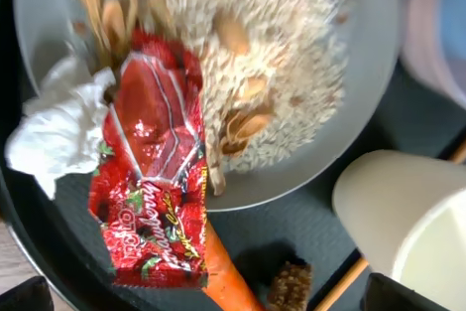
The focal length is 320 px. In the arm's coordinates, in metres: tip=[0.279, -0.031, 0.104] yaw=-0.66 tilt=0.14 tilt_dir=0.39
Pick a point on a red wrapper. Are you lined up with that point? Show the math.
Red wrapper: pixel (156, 168)
Where the gripper would land: (199, 209)
Gap right in the picture ≈ -0.019 m
Gap up in the picture ≈ 0.019 m
Picture right, in the arm's axes = (cos(yaw), sin(yaw)) = (cos(-0.66), sin(-0.66)) = (0.790, -0.613)
Picture up, in the arm's axes = (-sin(yaw), cos(yaw)) = (0.613, 0.790)
Move = gap right * picture right + gap up * picture up = -0.019 * (0.790, -0.613) + 0.019 * (0.613, 0.790) = (-0.003, 0.027) m
Goal = tip + move = (0.279, -0.031) + (-0.003, 0.027) = (0.276, -0.004) m
Length of the move = sqrt((-0.003)^2 + 0.027^2) = 0.027 m
Lined up (within 0.02 m)? 0.027 >= 0.02, so no
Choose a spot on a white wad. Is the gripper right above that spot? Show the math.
White wad: pixel (56, 138)
Where the gripper would land: (199, 209)
Gap right in the picture ≈ -0.061 m
Gap up in the picture ≈ 0.033 m
Picture right, in the arm's axes = (cos(yaw), sin(yaw)) = (cos(-0.66), sin(-0.66)) = (0.790, -0.613)
Picture up, in the arm's axes = (-sin(yaw), cos(yaw)) = (0.613, 0.790)
Move = gap right * picture right + gap up * picture up = -0.061 * (0.790, -0.613) + 0.033 * (0.613, 0.790) = (-0.028, 0.063) m
Goal = tip + move = (0.279, -0.031) + (-0.028, 0.063) = (0.251, 0.032) m
Length of the move = sqrt((-0.028)^2 + 0.063^2) = 0.069 m
Lined up (within 0.02 m)? 0.069 >= 0.02, so no
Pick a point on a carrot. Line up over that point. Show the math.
Carrot: pixel (234, 293)
Where the gripper would land: (199, 209)
Gap right in the picture ≈ 0.024 m
Gap up in the picture ≈ -0.073 m
Picture right, in the arm's axes = (cos(yaw), sin(yaw)) = (cos(-0.66), sin(-0.66)) = (0.790, -0.613)
Picture up, in the arm's axes = (-sin(yaw), cos(yaw)) = (0.613, 0.790)
Move = gap right * picture right + gap up * picture up = 0.024 * (0.790, -0.613) + (-0.073) * (0.613, 0.790) = (-0.026, -0.072) m
Goal = tip + move = (0.279, -0.031) + (-0.026, -0.072) = (0.253, -0.103) m
Length of the move = sqrt((-0.026)^2 + (-0.072)^2) = 0.077 m
Lined up before moving (within 0.02 m)? 0.077 >= 0.02, so no
